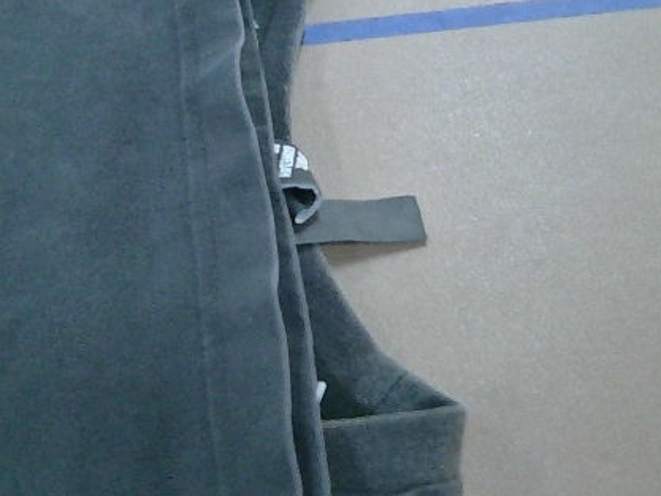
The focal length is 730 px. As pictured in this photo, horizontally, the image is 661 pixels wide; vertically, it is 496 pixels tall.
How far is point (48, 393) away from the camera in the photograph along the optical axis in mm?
175

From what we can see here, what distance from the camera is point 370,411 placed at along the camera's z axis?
17.2 centimetres

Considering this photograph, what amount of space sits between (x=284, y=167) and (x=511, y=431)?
0.302ft

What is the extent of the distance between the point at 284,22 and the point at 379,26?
0.03m

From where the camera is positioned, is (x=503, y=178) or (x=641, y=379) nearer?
(x=641, y=379)

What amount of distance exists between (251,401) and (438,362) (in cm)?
4.8

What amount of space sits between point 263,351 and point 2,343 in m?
0.07

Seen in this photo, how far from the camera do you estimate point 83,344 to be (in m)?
0.18

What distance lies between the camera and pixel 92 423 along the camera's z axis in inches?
6.70

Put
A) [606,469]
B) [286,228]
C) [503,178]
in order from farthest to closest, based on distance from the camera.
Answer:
[503,178]
[286,228]
[606,469]

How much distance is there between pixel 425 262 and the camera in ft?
0.65

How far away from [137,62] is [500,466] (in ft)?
0.53

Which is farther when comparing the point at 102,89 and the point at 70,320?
the point at 102,89

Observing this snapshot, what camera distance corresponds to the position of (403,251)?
0.656 feet

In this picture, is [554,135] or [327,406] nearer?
[327,406]

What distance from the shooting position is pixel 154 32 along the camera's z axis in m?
0.24

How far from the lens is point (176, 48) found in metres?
0.23

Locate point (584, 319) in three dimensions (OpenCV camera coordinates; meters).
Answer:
(0.064, 0.018, 0.186)

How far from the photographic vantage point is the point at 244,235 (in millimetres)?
189

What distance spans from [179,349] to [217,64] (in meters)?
0.09

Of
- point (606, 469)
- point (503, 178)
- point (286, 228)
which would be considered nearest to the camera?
point (606, 469)

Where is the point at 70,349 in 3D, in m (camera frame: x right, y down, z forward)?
(-0.064, 0.025, 0.181)

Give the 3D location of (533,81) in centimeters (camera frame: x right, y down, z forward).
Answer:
(6.4, -5.2, 23.1)
